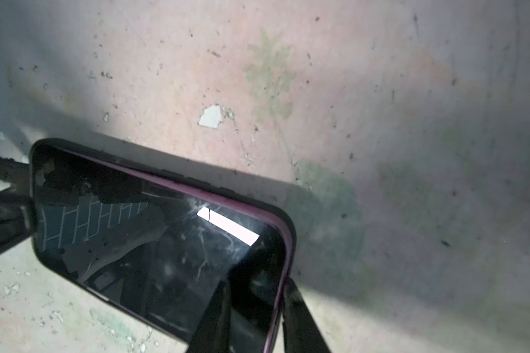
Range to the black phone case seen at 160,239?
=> The camera is 111 millimetres from the black phone case seen at 160,239.
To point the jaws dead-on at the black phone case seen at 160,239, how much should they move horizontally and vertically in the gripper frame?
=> Translate 44 millimetres to the left and 5 millimetres up.
